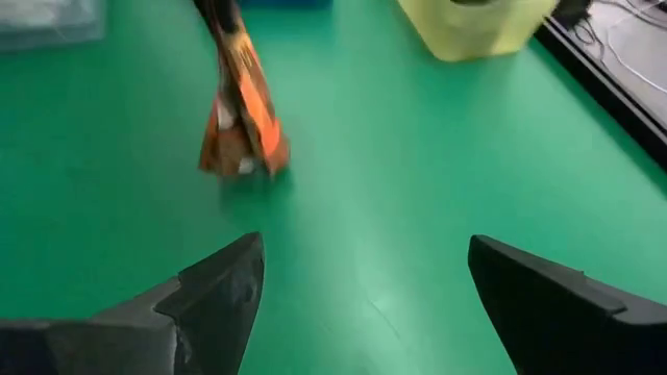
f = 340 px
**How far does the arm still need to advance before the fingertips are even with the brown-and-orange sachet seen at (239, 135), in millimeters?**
about 138 millimetres

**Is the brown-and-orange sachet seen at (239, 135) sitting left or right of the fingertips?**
left

